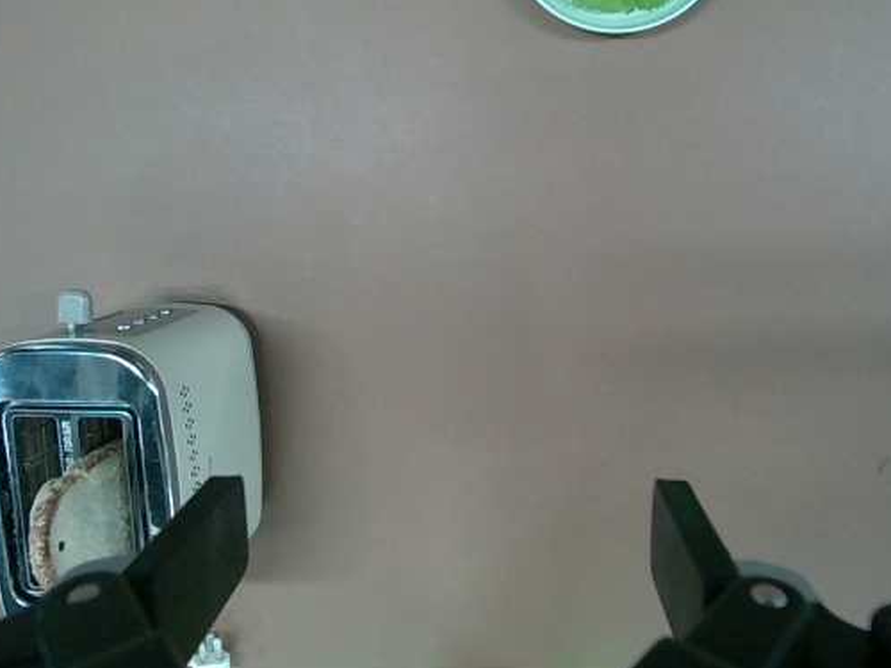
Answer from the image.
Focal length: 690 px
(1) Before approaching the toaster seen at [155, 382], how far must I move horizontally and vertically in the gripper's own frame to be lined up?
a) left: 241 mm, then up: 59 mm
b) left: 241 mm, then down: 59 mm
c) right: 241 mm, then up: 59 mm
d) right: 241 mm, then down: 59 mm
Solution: b)
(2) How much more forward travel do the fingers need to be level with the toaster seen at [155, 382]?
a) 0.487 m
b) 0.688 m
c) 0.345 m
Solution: c)
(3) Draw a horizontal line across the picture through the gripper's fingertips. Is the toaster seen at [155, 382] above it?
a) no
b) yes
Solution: b)
